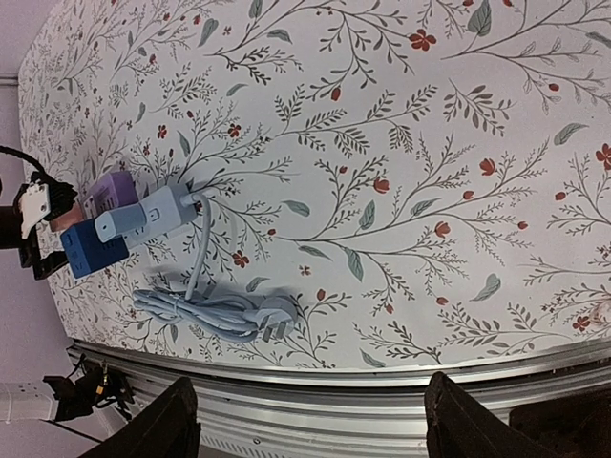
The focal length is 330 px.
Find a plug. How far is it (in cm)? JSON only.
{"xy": [277, 314], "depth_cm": 28.0}
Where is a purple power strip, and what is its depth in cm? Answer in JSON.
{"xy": [113, 191], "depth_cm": 34.3}
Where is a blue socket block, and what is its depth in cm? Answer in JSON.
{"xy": [90, 255], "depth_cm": 30.8}
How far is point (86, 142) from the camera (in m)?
0.408
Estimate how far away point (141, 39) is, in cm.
32.2
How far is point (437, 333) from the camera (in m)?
0.242
